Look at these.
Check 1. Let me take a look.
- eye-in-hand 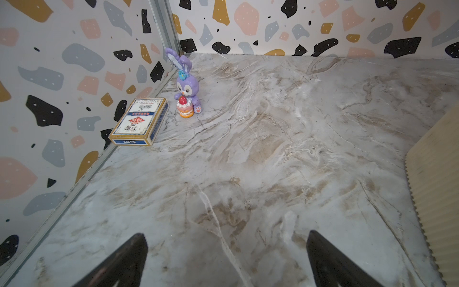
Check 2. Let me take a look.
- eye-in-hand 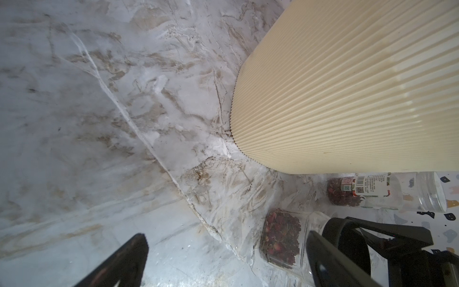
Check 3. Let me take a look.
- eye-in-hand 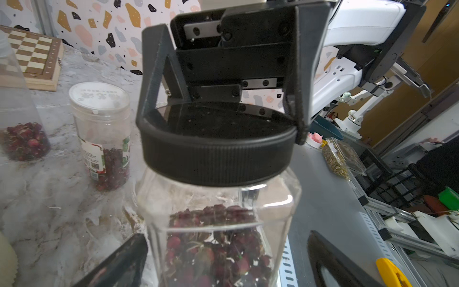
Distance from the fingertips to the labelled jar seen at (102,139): 22.2 cm.
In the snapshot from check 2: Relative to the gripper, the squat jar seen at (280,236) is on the right.
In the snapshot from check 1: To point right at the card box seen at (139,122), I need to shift 13.6 cm left and 1.1 cm up.
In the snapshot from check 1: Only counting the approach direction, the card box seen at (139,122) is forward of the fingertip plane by 17.9 cm.
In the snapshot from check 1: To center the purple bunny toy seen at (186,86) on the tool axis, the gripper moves 6.3 cm left and 5.6 cm up.
